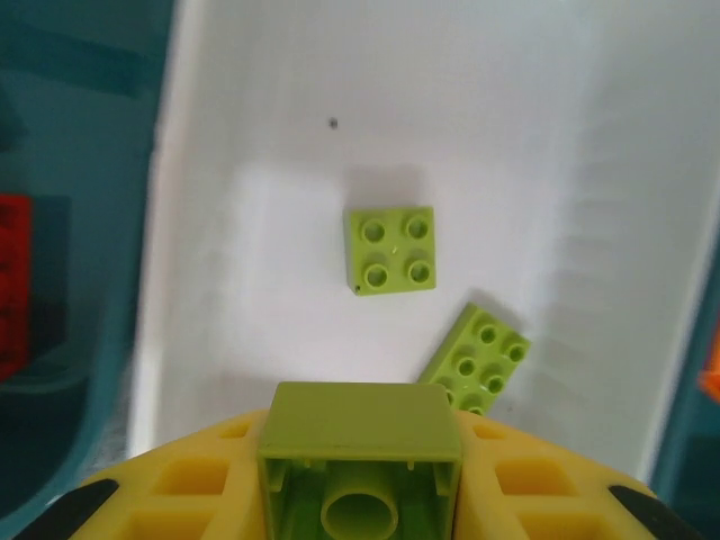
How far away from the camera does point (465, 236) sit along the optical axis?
189 mm

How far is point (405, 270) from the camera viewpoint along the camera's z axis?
16.6 centimetres

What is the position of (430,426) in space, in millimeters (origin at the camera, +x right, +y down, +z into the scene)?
(13, 26, 73)

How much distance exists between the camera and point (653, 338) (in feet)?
0.48

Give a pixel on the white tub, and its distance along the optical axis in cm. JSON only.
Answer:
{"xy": [540, 135], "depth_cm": 18.8}

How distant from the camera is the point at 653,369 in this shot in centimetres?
14.6

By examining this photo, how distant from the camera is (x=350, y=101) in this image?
0.17 m

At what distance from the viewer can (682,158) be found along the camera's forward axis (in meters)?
0.15

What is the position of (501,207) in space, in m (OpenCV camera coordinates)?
(0.063, -0.027, 0.190)

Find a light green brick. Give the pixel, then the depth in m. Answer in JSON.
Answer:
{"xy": [360, 432], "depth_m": 0.072}

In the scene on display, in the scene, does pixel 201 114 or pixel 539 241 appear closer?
pixel 201 114

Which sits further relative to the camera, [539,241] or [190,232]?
[539,241]

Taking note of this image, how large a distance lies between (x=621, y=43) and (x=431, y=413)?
171mm

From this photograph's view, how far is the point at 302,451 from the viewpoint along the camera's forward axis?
0.224 feet

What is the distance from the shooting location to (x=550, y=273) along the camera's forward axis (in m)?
0.19

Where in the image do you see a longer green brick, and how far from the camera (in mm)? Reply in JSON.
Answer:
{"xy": [478, 360], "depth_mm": 187}

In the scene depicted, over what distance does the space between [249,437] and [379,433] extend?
24 millimetres

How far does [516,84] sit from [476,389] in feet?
0.42

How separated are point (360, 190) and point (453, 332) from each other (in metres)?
0.07

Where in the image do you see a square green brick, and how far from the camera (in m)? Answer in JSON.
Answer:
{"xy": [390, 251], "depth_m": 0.164}

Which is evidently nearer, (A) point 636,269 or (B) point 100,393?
(B) point 100,393
